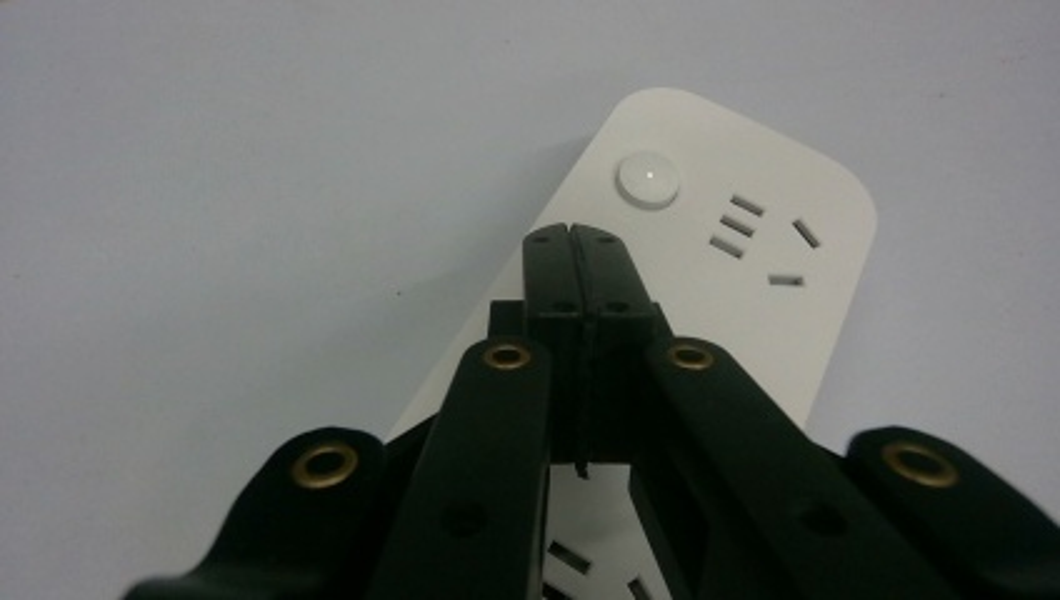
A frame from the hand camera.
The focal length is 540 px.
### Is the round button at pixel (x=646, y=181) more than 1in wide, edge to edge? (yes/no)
no

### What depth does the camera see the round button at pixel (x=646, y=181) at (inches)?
about 4.9in

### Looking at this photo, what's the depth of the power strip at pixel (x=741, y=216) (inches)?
about 4.9in

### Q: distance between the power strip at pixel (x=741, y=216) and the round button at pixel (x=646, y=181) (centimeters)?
about 2.3cm

